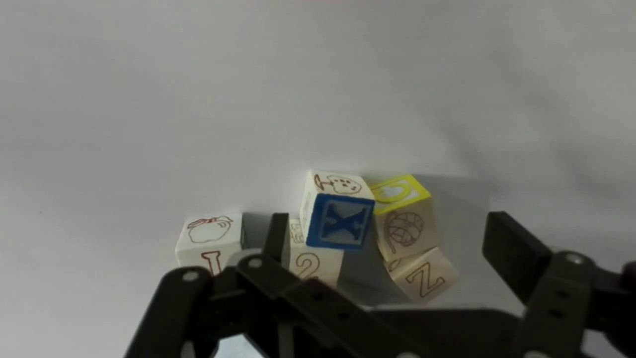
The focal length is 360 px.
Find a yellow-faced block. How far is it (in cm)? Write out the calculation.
Location: (403, 212)
Edge pixels: (398, 177), (410, 255)
Span in the image = √((410 - 398)² + (255 - 177)²) = 79 px
Real span ≈ 4.1 cm
Distance from the camera = focal length × real span / span in the image = 360 × 4.1 / 79 = 18.7 cm
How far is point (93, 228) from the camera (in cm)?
18.9
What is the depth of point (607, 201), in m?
0.230
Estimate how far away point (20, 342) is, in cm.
21.1
